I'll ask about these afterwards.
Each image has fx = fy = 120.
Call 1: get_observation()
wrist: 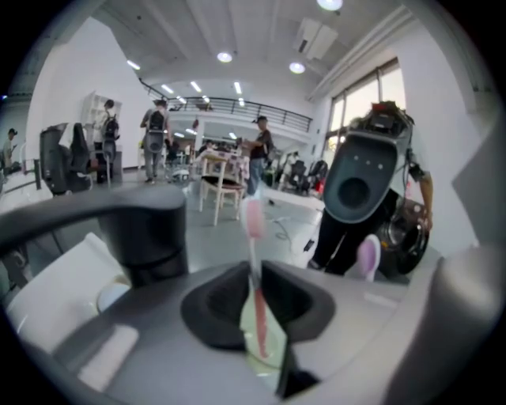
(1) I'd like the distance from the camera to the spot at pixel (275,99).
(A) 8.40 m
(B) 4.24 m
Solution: (B) 4.24 m
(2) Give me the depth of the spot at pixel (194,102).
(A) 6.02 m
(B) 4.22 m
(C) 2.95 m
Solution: (B) 4.22 m
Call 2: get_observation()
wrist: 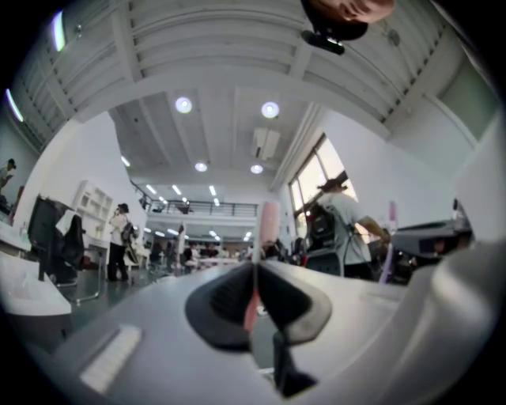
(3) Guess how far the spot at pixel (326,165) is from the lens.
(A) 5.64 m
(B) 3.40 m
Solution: (B) 3.40 m
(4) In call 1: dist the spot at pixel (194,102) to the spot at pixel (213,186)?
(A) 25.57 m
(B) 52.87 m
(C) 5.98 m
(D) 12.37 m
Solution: (C) 5.98 m
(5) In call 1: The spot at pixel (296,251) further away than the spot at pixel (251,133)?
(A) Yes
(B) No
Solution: (B) No
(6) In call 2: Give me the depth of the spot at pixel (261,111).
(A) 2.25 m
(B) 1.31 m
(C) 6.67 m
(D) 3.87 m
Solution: (D) 3.87 m
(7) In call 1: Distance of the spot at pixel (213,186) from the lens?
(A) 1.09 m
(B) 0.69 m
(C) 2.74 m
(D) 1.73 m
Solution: (A) 1.09 m
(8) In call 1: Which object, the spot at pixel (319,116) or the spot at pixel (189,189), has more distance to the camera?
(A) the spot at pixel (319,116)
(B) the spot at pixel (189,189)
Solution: (A) the spot at pixel (319,116)
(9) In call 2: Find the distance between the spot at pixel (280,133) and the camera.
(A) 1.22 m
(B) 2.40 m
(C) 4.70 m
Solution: (C) 4.70 m
